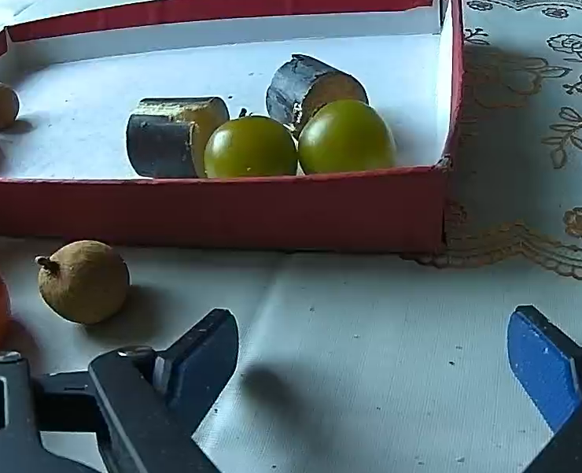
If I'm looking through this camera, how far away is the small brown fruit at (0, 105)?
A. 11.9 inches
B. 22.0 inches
A
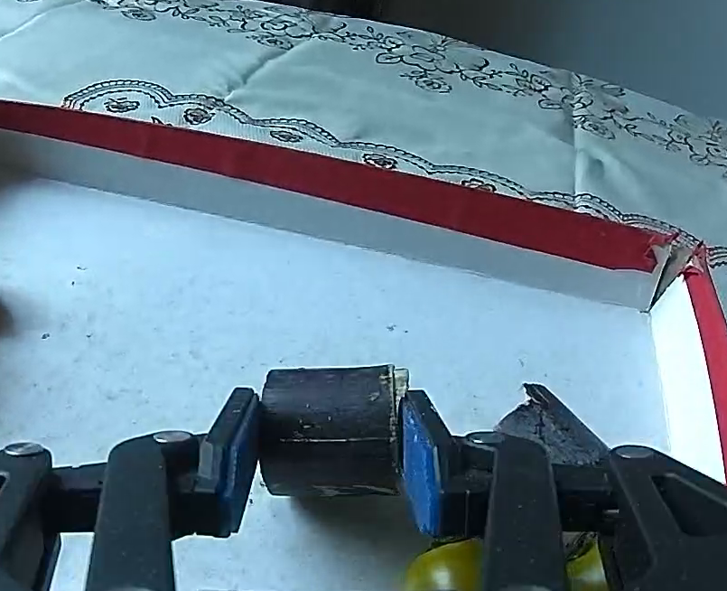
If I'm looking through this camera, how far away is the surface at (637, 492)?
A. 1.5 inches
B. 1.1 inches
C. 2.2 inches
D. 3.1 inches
D
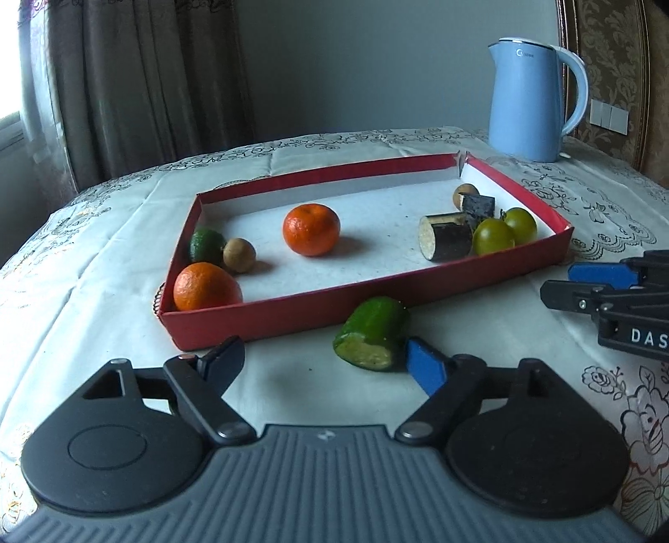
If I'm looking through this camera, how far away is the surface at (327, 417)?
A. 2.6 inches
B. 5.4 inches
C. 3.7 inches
B
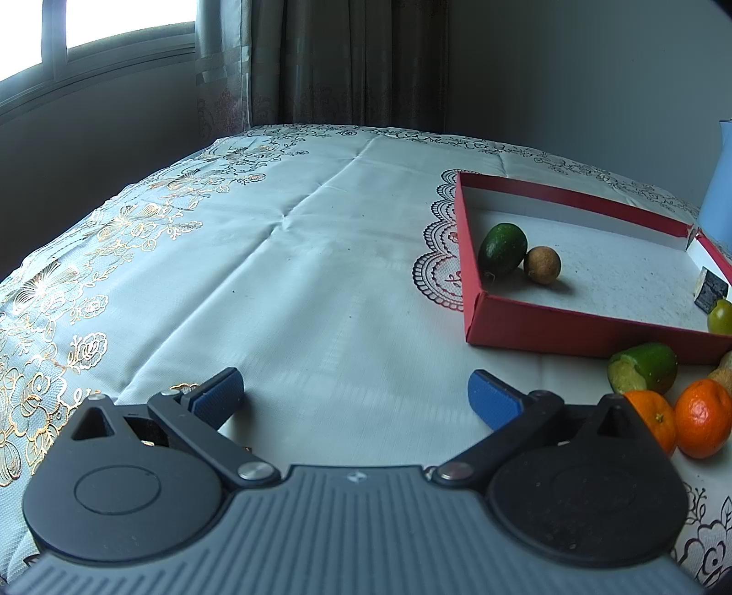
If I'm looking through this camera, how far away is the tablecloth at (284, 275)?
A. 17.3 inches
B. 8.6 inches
B
